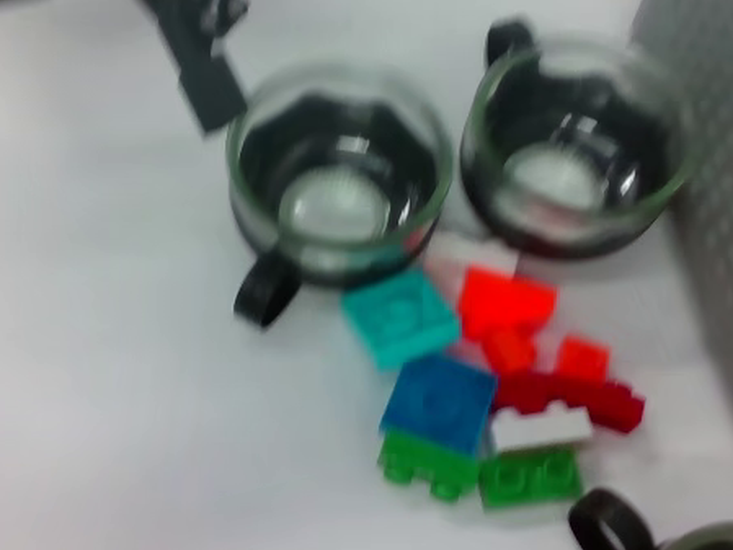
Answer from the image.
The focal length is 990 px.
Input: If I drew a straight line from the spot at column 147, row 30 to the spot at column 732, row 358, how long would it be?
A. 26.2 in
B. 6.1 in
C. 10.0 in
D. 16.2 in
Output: C.
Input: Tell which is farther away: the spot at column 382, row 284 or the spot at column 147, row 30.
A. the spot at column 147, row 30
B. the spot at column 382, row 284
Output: A.
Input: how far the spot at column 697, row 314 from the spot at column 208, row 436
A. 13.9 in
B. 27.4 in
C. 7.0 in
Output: C.
